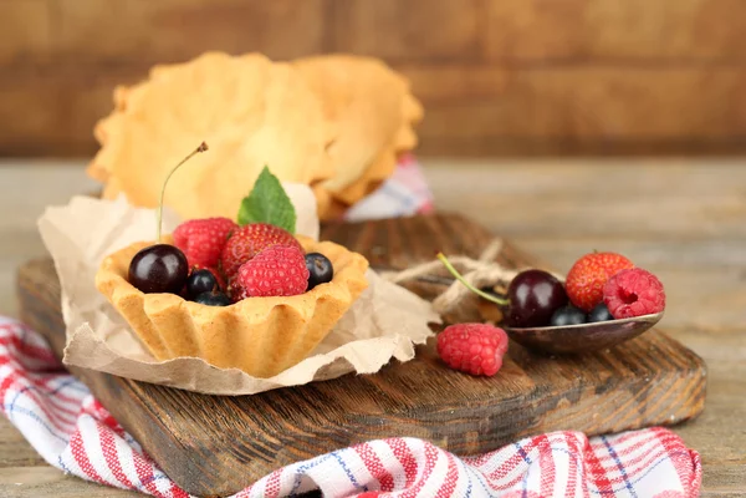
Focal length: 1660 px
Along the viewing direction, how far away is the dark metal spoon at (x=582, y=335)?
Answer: 603 millimeters.
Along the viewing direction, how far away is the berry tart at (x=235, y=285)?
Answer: 599 millimeters.
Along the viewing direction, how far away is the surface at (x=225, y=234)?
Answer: 632 millimeters.
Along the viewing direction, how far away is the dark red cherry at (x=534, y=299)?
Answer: 616 millimeters.
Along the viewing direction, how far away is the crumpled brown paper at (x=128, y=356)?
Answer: 605 millimeters.
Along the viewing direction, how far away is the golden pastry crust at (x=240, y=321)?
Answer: 577 millimeters.
